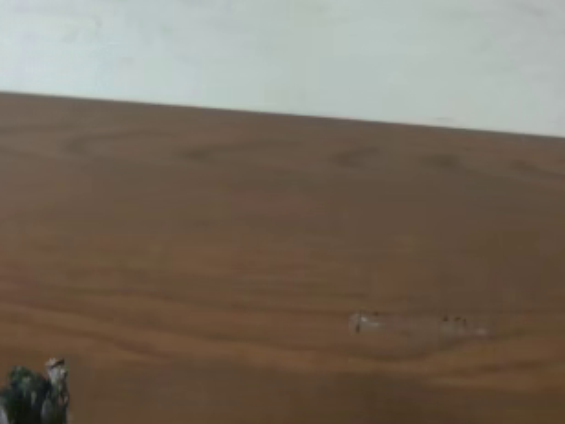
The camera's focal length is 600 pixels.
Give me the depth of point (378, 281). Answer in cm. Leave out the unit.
38.9
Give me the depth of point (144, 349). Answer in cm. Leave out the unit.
33.7
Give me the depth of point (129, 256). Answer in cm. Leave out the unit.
40.9
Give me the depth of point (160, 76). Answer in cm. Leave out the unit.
61.3
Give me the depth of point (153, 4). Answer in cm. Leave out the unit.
57.9
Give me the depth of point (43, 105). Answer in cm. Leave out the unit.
61.8
